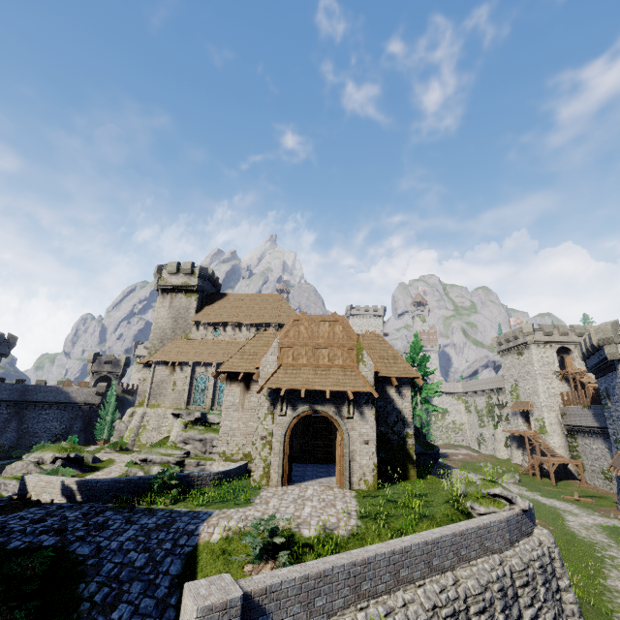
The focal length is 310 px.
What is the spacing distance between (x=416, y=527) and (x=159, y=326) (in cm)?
4128

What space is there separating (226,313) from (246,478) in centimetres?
3022

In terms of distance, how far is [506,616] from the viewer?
33.6ft

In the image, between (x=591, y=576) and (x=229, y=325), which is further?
(x=229, y=325)

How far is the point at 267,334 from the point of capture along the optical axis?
22547mm

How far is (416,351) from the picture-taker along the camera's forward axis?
30.8 meters

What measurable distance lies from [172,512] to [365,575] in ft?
23.5

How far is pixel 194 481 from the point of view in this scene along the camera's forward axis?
48.6 ft

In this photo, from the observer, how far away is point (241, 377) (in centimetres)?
1978

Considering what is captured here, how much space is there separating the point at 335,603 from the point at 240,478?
10.9 meters

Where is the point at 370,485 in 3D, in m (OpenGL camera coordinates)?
(3.03, -8.79, -15.49)

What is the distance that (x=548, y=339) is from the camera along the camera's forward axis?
51.2 meters

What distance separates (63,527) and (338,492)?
34.8 feet

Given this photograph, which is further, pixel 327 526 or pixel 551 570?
pixel 551 570

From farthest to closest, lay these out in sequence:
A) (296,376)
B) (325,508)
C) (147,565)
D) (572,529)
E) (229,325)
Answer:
1. (229,325)
2. (572,529)
3. (296,376)
4. (325,508)
5. (147,565)

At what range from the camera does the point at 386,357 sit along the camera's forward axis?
816 inches

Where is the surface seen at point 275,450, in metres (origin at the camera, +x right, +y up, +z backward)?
(-1.79, -7.35, -16.17)

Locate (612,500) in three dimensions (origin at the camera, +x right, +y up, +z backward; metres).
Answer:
(33.69, -21.19, -34.50)

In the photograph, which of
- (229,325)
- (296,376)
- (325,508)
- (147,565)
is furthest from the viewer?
(229,325)

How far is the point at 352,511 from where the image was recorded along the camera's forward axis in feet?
40.3

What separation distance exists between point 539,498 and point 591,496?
23.1 ft

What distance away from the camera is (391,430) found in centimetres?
1906

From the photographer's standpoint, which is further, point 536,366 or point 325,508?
point 536,366
